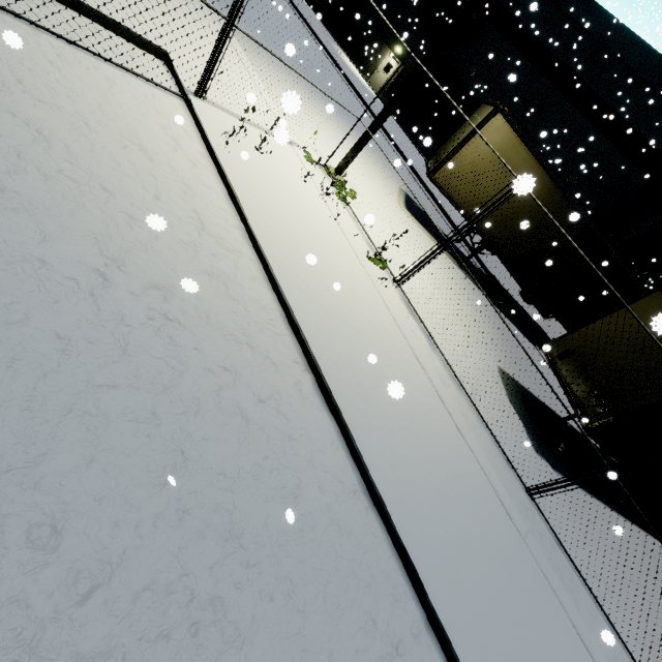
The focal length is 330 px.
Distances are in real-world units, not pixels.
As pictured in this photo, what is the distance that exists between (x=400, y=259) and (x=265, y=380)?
6303mm

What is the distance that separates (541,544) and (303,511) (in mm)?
4928

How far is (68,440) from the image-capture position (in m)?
2.25

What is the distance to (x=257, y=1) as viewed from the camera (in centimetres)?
1595

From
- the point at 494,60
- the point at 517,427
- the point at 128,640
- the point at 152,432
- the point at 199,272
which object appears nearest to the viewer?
the point at 128,640

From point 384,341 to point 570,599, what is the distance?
468 centimetres

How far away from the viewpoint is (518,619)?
157 inches

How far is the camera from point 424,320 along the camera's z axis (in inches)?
299

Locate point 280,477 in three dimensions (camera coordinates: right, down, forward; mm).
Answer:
(-474, 1382, 3125)

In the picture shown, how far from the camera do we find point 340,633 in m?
2.72

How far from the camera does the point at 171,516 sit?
2404 millimetres

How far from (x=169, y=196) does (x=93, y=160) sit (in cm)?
81

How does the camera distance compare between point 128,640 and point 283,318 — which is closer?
point 128,640

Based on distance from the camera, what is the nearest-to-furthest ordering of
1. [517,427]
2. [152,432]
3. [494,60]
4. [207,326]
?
1. [152,432]
2. [207,326]
3. [517,427]
4. [494,60]

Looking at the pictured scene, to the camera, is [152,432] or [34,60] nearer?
[152,432]

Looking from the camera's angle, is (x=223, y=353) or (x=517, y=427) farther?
(x=517, y=427)

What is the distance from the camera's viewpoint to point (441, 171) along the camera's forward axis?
1134 cm

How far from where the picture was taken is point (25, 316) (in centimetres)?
248

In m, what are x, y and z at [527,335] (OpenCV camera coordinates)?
(8.68, 0.21, 14.66)

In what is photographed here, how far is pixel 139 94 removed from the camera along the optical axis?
5.05m

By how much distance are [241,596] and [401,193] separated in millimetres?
14179

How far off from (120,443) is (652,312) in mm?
9892

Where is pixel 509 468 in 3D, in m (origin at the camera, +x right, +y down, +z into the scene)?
(3.42, 2.63, 6.34)
